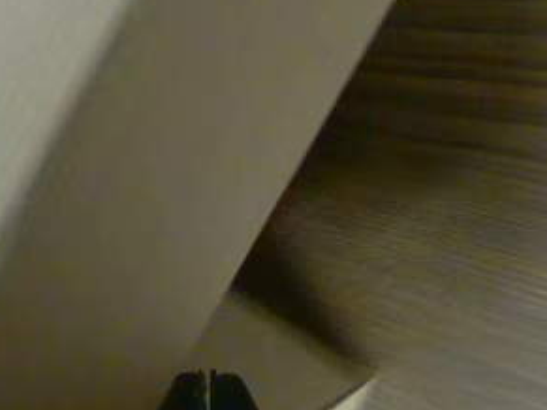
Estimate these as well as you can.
(1) What is the depth value of the spot at pixel (491,348)? Round it.
Solution: 14 centimeters from the camera.
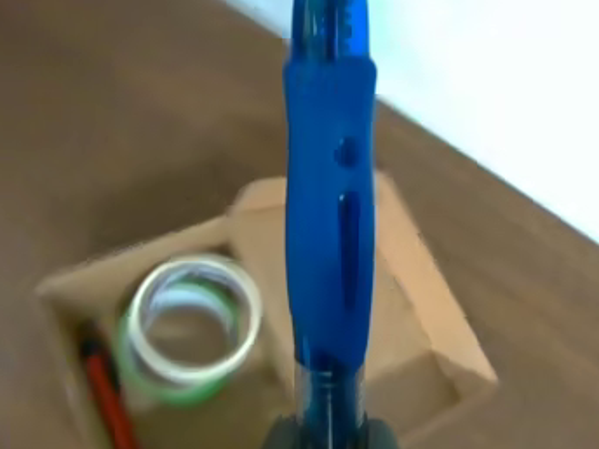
(2) What is the depth value of the spot at pixel (11,39)? Round it.
Solution: 58 centimeters from the camera.
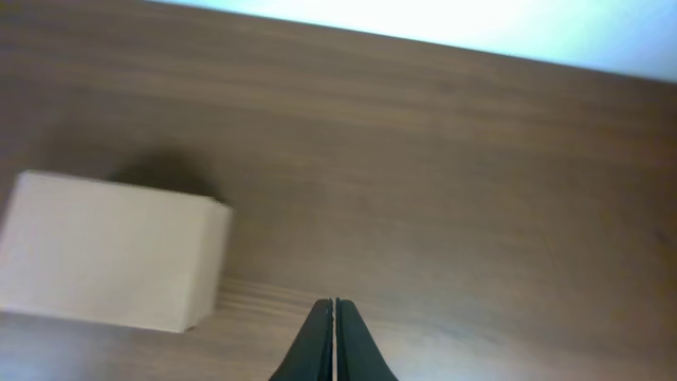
(3) What is the depth value of the spot at pixel (505,47)? Round it.
Solution: 51 centimeters from the camera.
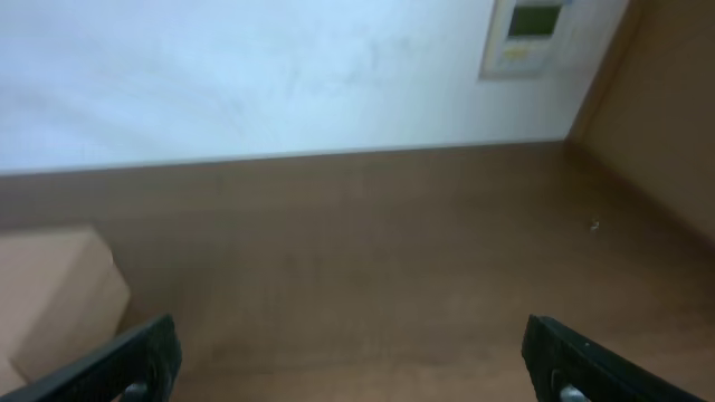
(4) What is the depth value of the spot at pixel (310,371)? Round it.
Solution: 34 centimeters from the camera.
